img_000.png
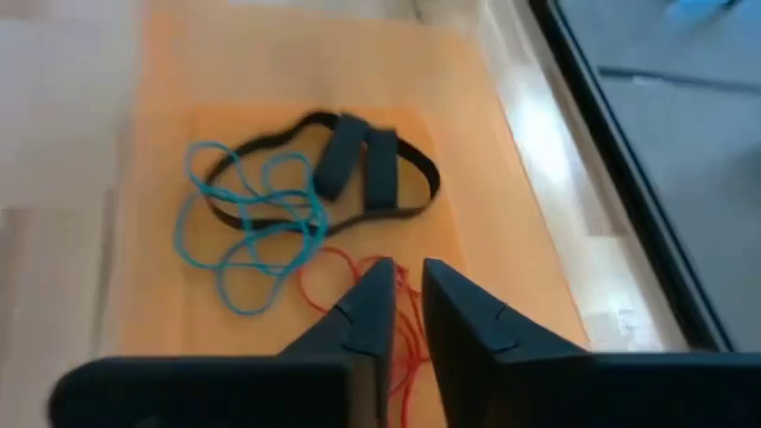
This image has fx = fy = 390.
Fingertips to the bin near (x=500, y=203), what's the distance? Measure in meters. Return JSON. {"answer_m": 0.187}
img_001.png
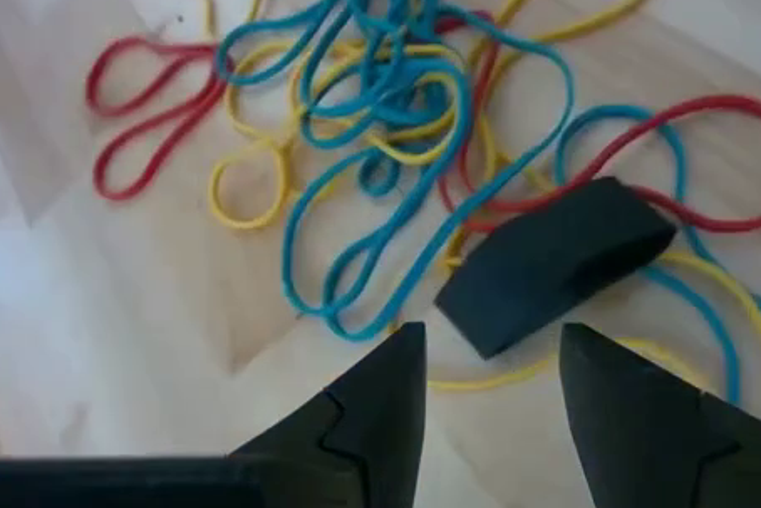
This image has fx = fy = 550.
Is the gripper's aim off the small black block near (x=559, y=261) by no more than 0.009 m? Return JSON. {"answer": false}
